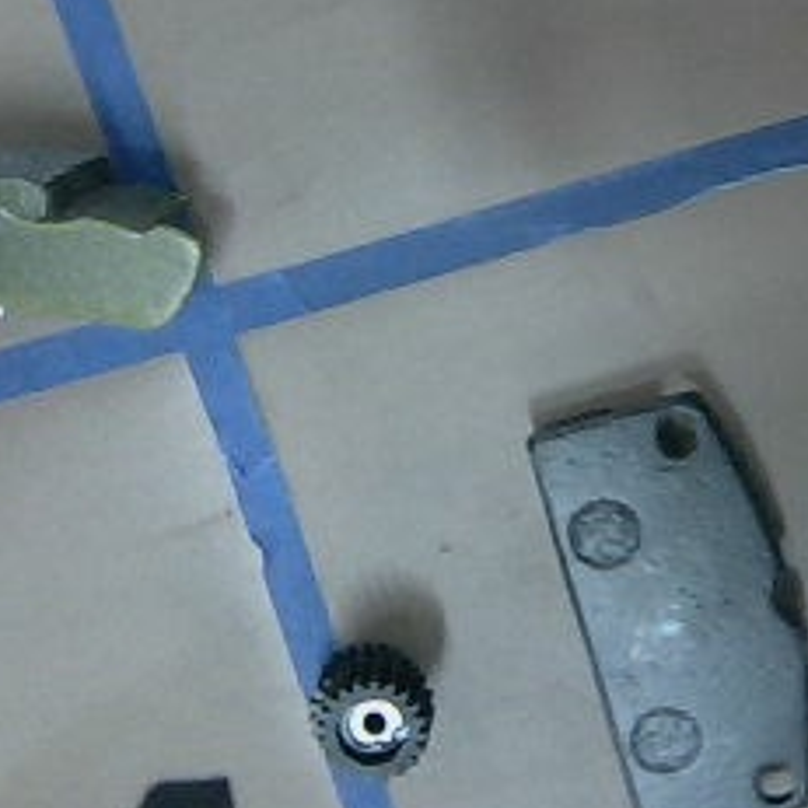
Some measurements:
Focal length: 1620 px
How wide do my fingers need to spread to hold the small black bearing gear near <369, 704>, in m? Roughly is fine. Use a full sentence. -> A gripper closing on the small black bearing gear near <369, 704> needs an opening of about 0.02 metres.
